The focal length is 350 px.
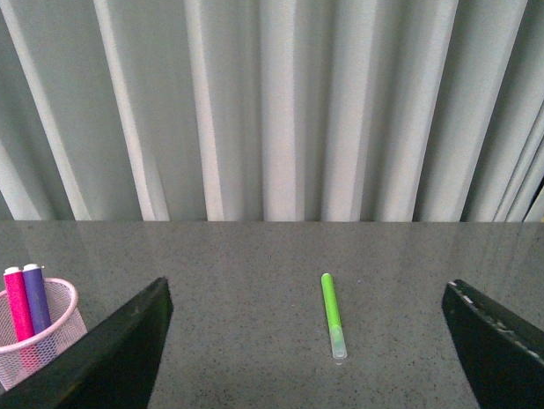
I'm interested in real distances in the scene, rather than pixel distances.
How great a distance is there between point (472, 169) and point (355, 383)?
429 mm

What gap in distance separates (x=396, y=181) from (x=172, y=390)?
480 mm

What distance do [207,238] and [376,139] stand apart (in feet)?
1.122

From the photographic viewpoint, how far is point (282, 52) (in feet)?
1.693

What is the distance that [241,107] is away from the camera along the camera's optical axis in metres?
0.595

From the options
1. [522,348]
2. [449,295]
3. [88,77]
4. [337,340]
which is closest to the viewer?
[522,348]

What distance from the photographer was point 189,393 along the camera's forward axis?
35.3 centimetres

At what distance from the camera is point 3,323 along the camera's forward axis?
0.343m

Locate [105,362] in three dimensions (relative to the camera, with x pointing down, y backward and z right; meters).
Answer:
(0.031, -0.068, -0.033)

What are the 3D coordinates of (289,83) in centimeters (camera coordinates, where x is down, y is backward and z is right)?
(-18.3, -53.3, 2.6)

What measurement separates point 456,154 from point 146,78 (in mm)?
519

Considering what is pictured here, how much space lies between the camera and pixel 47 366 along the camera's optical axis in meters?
0.066

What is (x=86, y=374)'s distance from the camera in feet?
0.207

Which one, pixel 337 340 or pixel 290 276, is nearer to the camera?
pixel 337 340

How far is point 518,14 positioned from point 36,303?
0.676 m

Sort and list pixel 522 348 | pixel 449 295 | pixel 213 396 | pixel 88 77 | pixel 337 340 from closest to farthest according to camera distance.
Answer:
pixel 522 348 → pixel 449 295 → pixel 213 396 → pixel 337 340 → pixel 88 77

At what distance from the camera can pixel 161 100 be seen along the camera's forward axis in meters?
0.579

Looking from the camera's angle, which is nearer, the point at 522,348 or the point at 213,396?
the point at 522,348

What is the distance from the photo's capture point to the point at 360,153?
0.592m

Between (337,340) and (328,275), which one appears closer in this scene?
(337,340)

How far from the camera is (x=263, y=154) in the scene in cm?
62.1

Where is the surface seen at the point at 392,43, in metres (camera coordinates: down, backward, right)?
(-0.248, -0.540, 0.185)

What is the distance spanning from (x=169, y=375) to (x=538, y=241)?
2.013 ft
